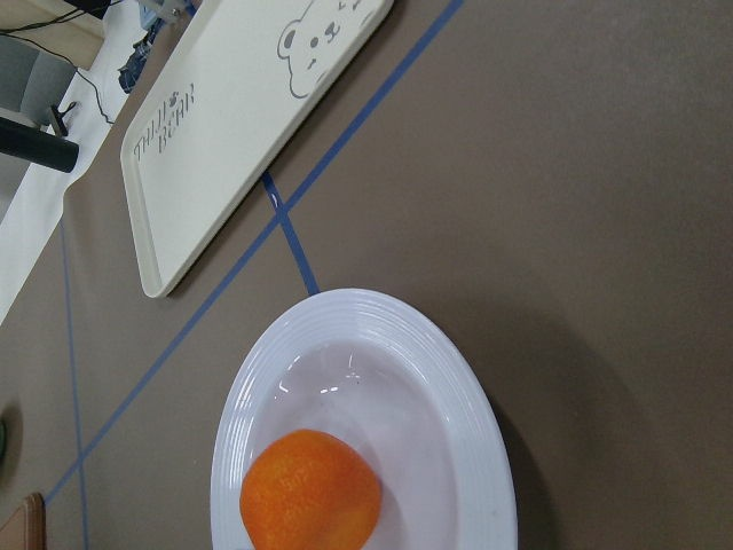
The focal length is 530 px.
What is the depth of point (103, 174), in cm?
71.4
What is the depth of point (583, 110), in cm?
26.5
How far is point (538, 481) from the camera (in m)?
0.244
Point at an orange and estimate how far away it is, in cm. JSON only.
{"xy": [312, 493], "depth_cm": 25.4}
